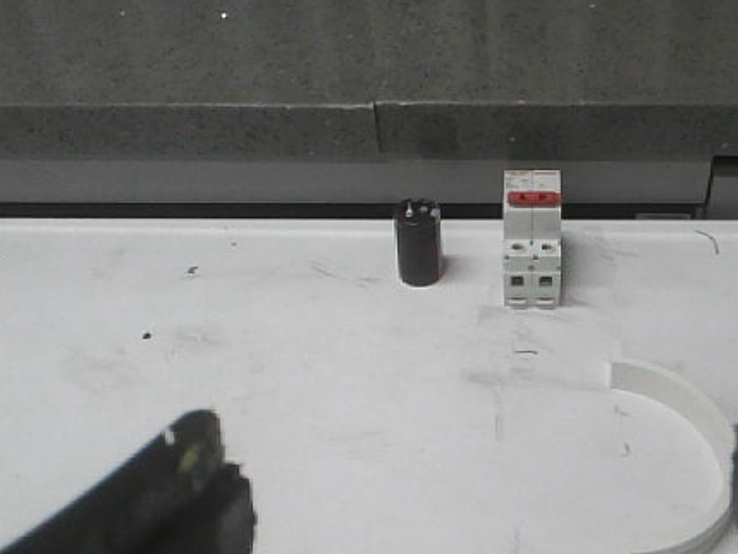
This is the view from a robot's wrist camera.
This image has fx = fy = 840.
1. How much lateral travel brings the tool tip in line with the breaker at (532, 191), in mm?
Right by 33 millimeters.
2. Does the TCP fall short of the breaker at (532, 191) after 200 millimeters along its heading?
Yes.
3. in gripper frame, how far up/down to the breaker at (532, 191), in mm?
Down by 84 millimeters.
